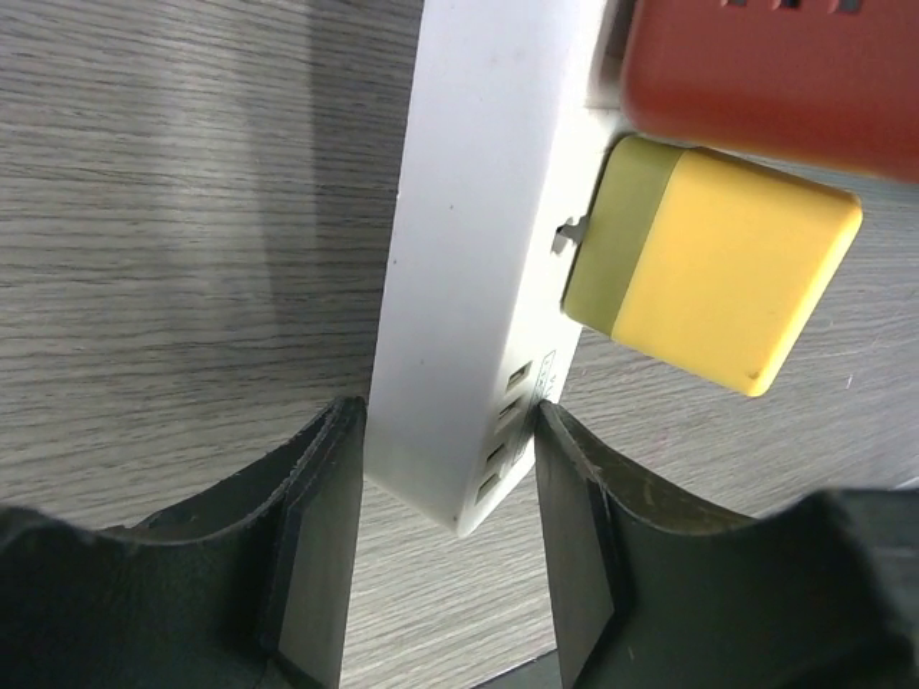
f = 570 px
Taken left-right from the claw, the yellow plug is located 48 millimeters to the right.
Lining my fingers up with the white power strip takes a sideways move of 3 millimeters to the right.
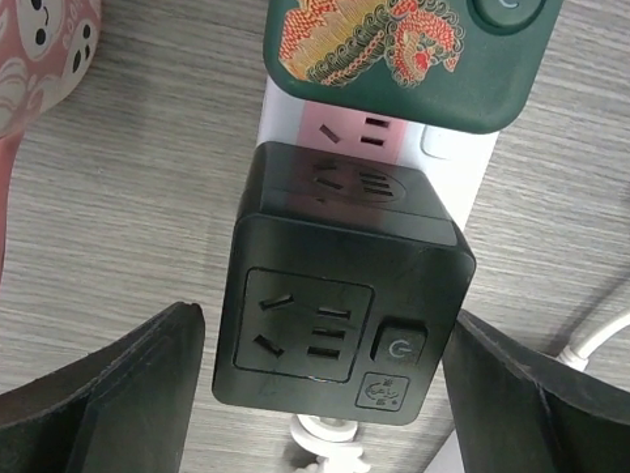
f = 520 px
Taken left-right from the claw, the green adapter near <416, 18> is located 19 millimeters to the right.
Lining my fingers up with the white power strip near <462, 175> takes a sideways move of 49 millimeters to the right.
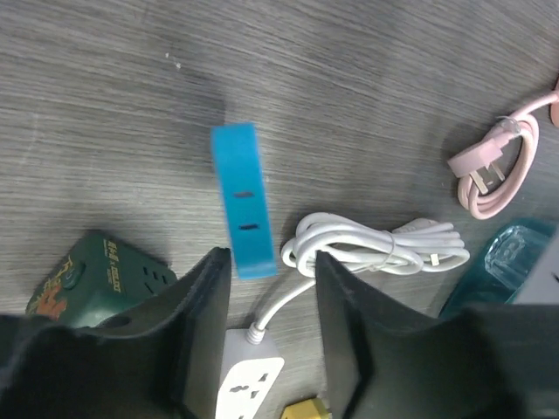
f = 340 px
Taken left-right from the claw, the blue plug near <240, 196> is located 14 millimeters to the left.
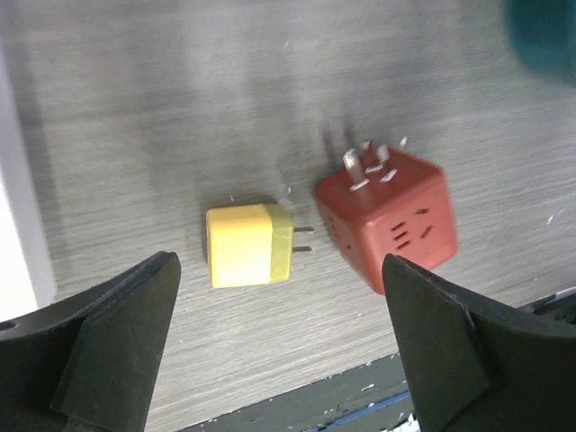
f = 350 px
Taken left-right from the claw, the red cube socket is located 51 millimeters to the right.
